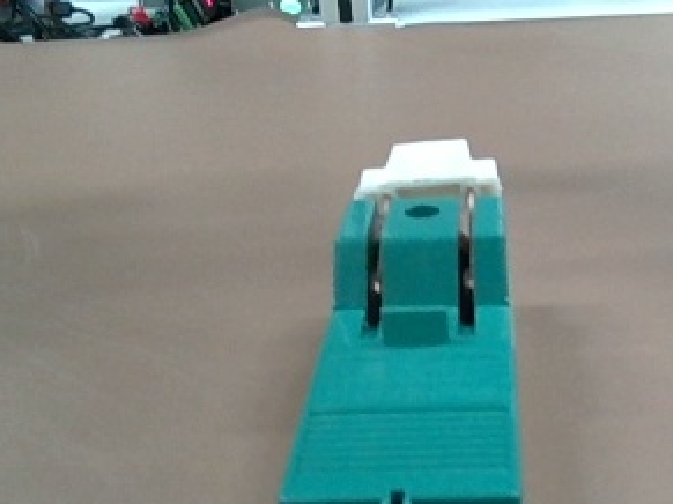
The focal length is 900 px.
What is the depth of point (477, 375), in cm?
18.5
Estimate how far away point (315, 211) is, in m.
0.36
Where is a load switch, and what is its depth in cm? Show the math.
Pixel: (408, 417)
Edge pixels: (310, 387), (515, 375)
Span in pixels = sqrt((515 - 310)^2 + (387 - 375)^2) = 205 px
True span: about 4.2 cm
Depth = focal length * true span / span in pixels = 900 * 4.2 / 205 = 18.4 cm
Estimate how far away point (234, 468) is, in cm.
21.2
